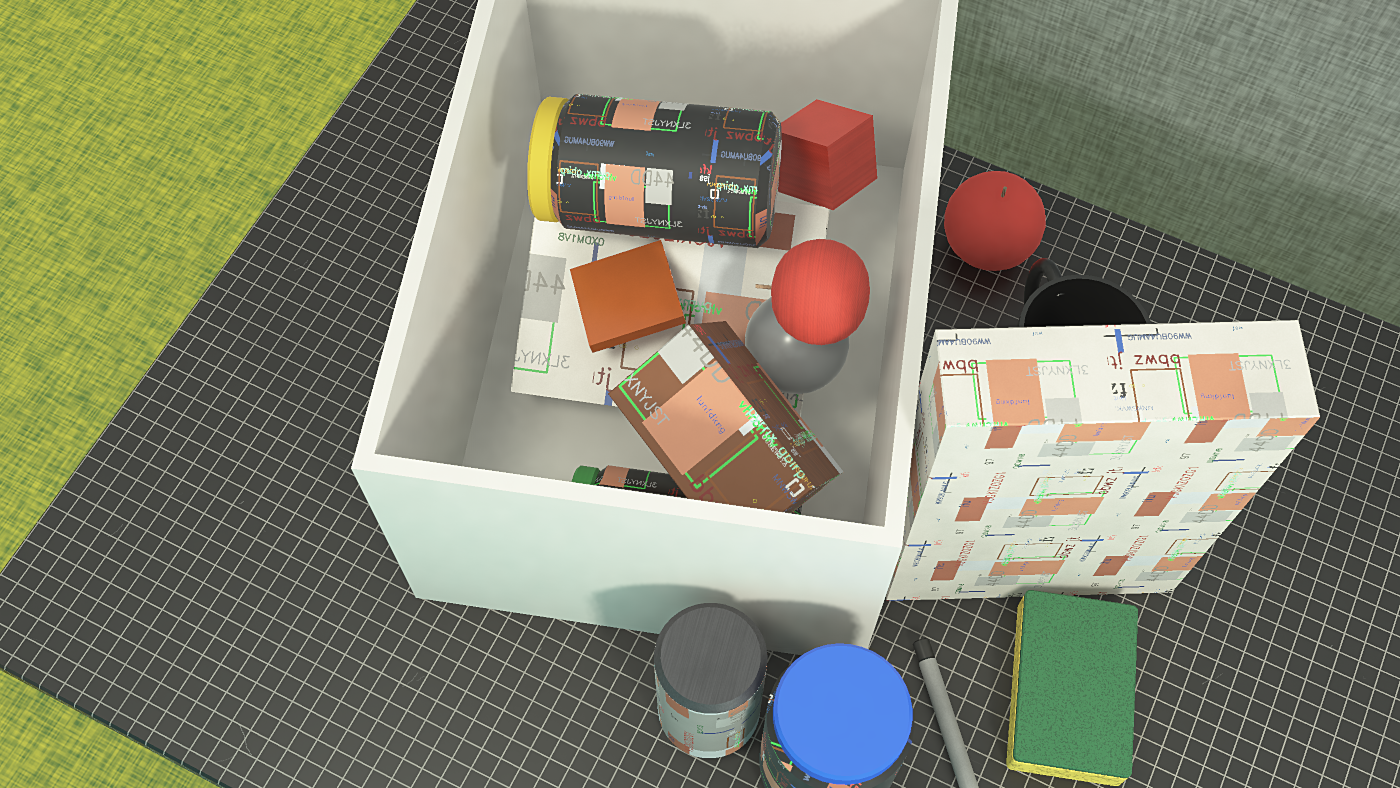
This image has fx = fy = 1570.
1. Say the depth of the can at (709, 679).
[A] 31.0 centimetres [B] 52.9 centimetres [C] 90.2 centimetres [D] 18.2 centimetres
C
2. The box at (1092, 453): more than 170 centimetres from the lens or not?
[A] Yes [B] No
B
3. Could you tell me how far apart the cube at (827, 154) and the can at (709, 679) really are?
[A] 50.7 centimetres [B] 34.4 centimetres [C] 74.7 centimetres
B
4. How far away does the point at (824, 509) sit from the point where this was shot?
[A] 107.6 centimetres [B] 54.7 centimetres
A
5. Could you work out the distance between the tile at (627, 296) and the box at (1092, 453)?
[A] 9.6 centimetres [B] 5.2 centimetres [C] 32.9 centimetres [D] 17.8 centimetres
C
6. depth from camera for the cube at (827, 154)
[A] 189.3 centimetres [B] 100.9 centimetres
B
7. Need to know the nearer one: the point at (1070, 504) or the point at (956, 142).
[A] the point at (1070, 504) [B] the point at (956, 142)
A
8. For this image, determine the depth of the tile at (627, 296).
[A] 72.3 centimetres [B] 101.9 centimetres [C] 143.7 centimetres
B
